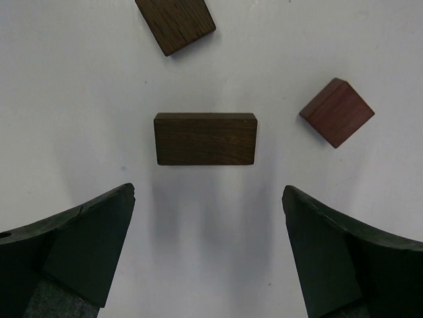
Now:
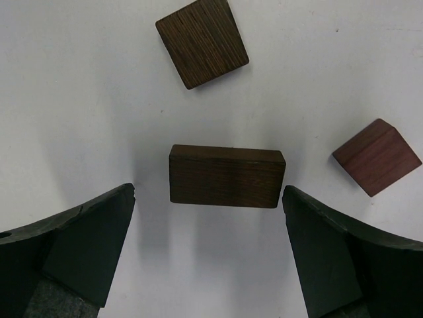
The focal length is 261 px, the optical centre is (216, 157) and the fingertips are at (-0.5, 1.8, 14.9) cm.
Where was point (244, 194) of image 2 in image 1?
[222, 152]
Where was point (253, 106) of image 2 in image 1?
[225, 72]
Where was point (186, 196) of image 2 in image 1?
[171, 157]
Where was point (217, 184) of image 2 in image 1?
[198, 144]
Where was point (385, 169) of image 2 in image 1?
[344, 120]
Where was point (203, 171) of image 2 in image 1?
[185, 132]
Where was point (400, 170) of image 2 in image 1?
[357, 121]
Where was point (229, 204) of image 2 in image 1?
[211, 163]
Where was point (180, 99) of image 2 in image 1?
[161, 69]
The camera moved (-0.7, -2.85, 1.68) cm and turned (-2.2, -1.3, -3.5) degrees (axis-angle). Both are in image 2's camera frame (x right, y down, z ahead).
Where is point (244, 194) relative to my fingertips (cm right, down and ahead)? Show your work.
In image 1: (222, 152)
Lens distortion: small
Without the rotation = (222, 152) rotated by (2.2, 1.3, 3.5) degrees = (229, 143)
Disparity in y = 143 - 194 = -51 px
Pixels from centre = 143 - 157 = -14 px
Depth = (focal length * move down - pixels from centre * move ahead) / disparity = (261 * (-2.85) - (-14) * 1.68) / (-51) = (-743.85 - (-23.52)) / (-51) = -720.33 / (-51) = 14.1 cm
Right of the camera = (x - centre x) * depth / focal length = (244 - 216) * 14.1 / 261 = 1.5 cm
Down from the camera = (y - centre y) * depth / focal length = (194 - 157) * 14.1 / 261 = 2.0 cm
From the fingertips = (right, down, depth) - fingertips = (1.5, 2.0, 14.1) - (-0.5, 1.8, 14.9) = (2.0, 0.2, -0.8) cm
Between the fingers? maybe
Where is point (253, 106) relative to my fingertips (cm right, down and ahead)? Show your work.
In image 1: (225, 72)
Lens distortion: small
Without the rotation = (225, 72) rotated by (2.2, 1.3, 3.5) degrees = (237, 62)
Disparity in y = 62 - 106 = -44 px
Pixels from centre = 62 - 157 = -95 px
Depth = (focal length * move down - pixels from centre * move ahead) / disparity = (261 * (-2.85) - (-95) * 1.68) / (-44) = (-743.85 - (-159.6)) / (-44) = -584.25 / (-44) = 13.3 cm
Right of the camera = (x - centre x) * depth / focal length = (253 - 216) * 13.3 / 261 = 1.9 cm
Down from the camera = (y - centre y) * depth / focal length = (106 - 157) * 13.3 / 261 = -2.6 cm
From the fingertips = (right, down, depth) - fingertips = (1.9, -2.6, 13.3) - (-0.5, 1.8, 14.9) = (2.4, -4.4, -1.6) cm
Between the fingers? no
